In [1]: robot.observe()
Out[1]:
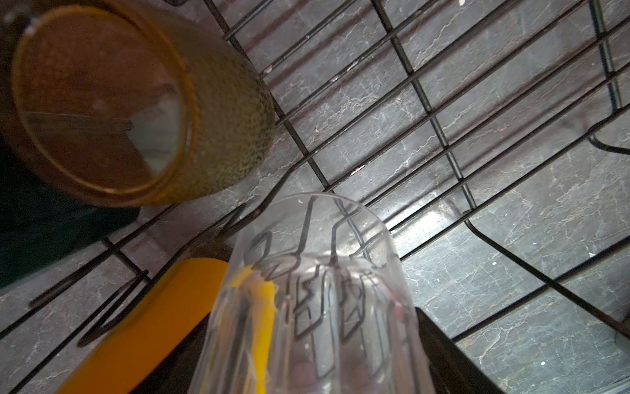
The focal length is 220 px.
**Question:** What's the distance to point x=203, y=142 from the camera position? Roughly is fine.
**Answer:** 6 cm.

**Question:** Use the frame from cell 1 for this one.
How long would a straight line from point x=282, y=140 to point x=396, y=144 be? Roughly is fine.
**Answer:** 9 cm.

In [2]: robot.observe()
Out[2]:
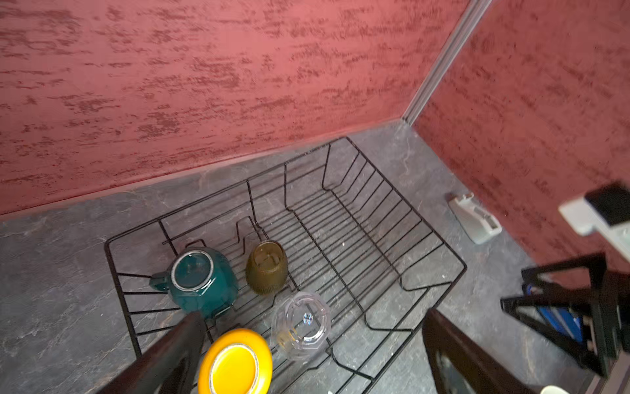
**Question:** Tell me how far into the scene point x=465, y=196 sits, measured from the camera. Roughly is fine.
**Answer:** 58 cm.

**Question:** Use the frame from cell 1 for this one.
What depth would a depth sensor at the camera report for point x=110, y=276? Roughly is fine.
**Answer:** 18 cm.

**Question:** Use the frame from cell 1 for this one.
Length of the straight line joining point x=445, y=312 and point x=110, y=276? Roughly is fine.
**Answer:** 30 cm.

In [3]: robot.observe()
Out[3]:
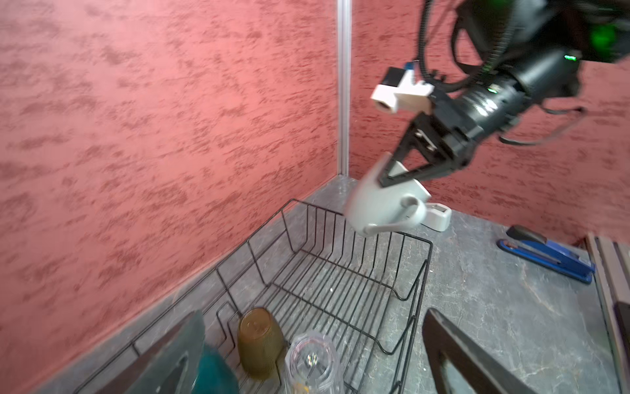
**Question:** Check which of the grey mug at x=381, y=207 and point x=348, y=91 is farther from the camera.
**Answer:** Point x=348, y=91.

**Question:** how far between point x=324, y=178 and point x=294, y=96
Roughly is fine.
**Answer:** 34 cm.

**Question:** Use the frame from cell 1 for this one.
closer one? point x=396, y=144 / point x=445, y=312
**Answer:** Point x=396, y=144.

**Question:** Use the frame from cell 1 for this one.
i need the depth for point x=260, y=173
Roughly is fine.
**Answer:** 17 cm.

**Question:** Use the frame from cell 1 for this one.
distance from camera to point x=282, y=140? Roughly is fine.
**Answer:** 16 cm.

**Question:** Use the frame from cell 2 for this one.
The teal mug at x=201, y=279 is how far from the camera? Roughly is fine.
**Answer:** 27 cm.

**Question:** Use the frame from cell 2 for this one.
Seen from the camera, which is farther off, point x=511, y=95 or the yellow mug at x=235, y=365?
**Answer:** Point x=511, y=95.

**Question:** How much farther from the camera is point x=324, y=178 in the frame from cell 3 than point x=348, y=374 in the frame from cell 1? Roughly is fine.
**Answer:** 84 cm.

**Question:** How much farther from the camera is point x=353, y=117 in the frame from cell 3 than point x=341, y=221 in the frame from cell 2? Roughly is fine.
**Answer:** 34 cm.

